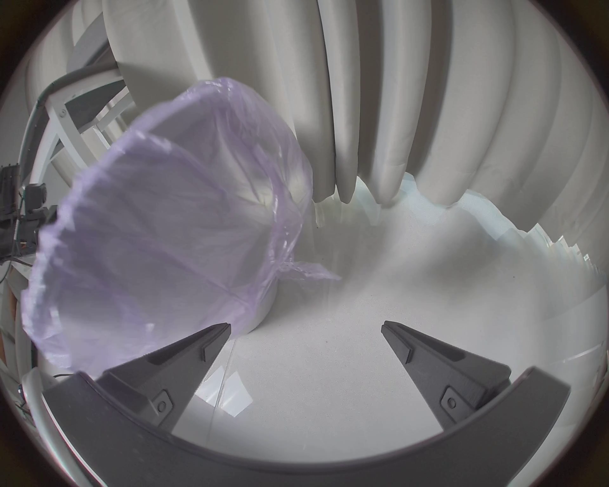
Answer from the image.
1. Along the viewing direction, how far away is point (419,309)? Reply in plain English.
Point (419,309) is at a depth of 199mm.
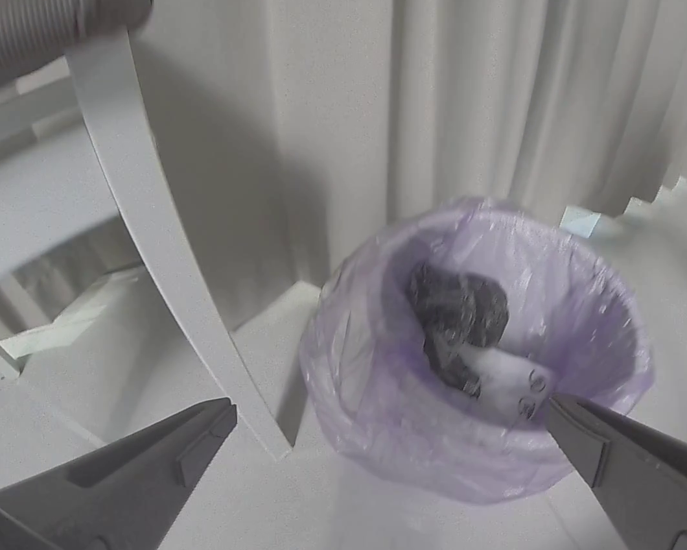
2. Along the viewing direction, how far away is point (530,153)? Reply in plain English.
Point (530,153) is at a depth of 409mm.
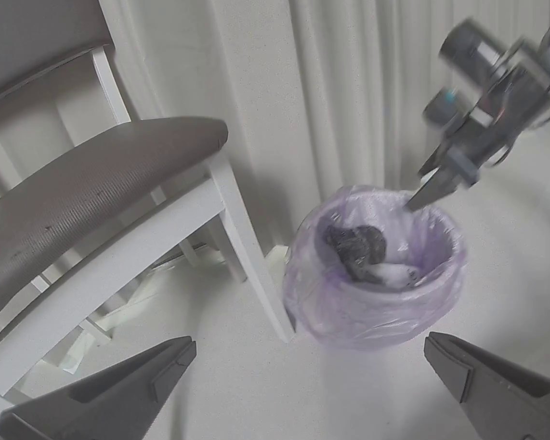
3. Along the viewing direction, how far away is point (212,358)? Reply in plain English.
Point (212,358) is at a depth of 489mm.
